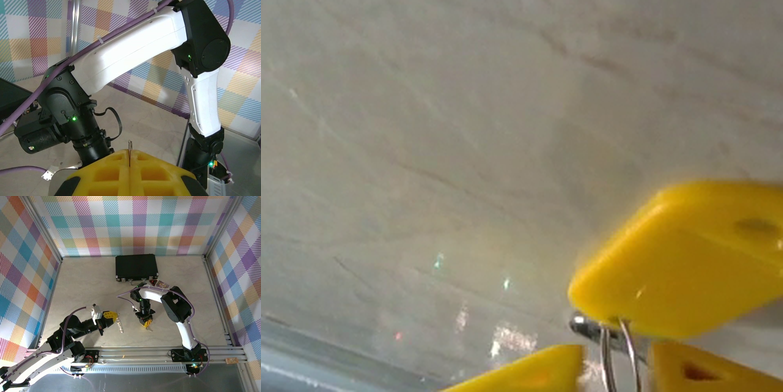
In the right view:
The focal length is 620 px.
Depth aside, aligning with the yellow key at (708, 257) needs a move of 1 centimeter right and 3 centimeters up.
